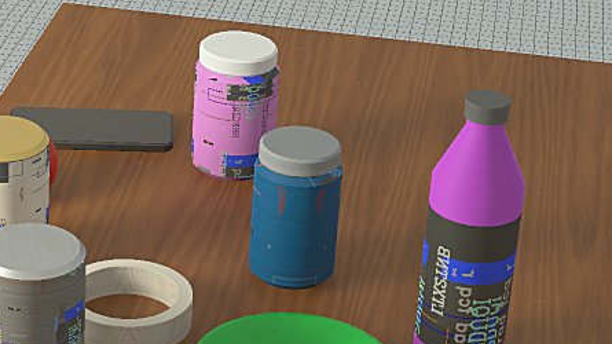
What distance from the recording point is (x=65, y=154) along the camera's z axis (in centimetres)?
164.4

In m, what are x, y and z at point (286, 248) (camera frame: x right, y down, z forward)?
(-0.014, 0.057, 1.445)

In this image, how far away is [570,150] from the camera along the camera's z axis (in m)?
1.72

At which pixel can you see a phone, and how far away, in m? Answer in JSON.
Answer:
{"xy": [103, 128], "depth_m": 1.676}

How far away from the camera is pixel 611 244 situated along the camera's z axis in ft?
5.15

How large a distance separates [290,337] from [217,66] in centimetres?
28.9

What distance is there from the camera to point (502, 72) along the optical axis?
1.86m

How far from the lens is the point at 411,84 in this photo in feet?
5.98

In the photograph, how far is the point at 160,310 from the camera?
4.683 feet

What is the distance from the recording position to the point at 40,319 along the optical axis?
49.59 inches

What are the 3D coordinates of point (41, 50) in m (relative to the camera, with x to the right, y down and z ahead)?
(-0.252, -0.116, 1.838)

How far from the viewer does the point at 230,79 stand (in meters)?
1.58

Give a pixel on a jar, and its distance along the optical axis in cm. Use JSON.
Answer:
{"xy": [296, 207], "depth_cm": 142.9}

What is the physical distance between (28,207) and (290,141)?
20.1cm

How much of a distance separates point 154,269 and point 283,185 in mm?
115
